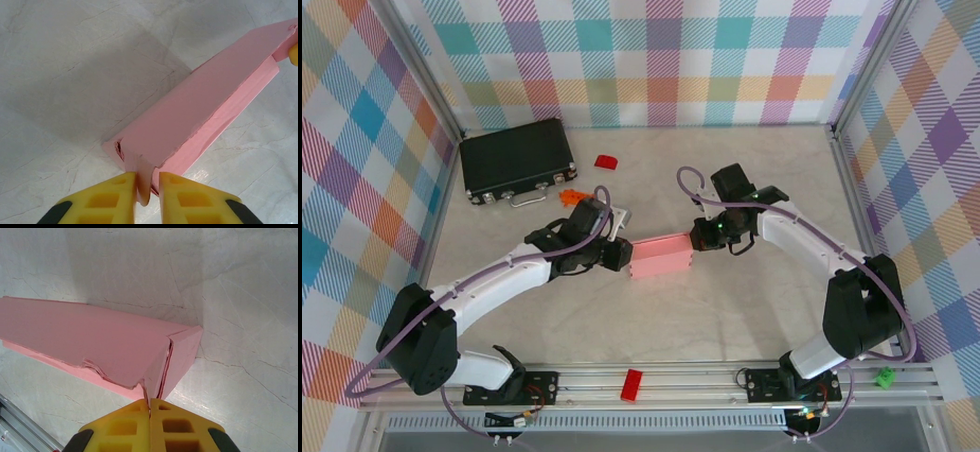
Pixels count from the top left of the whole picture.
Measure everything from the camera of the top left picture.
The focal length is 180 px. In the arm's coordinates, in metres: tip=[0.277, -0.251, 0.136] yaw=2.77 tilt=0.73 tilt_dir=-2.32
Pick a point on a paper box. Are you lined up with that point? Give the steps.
Paper box: at (195, 117)
Going straight down, the gripper lands at: (147, 181)
Error right in the image ≈ 0.021 m
Error up in the image ≈ 0.033 m
Image right, in the arm's axes = (cos(yaw), sin(yaw)) = (cos(2.77), sin(2.77)) = (-0.932, 0.363)
Image up, in the arm's axes = (-sin(yaw), cos(yaw)) = (-0.363, -0.932)
Move = error right × image right + error up × image up = 0.021 × (-0.932, 0.363) + 0.033 × (-0.363, -0.932) = (-0.032, -0.023) m
New position = tip + move = (0.277, -0.251) + (-0.032, -0.023) = (0.245, -0.274) m
Distance to move = √((-0.032)² + (-0.023)²) = 0.039 m
Lined up (within 0.02 m)? 0.039 ≥ 0.02, so no
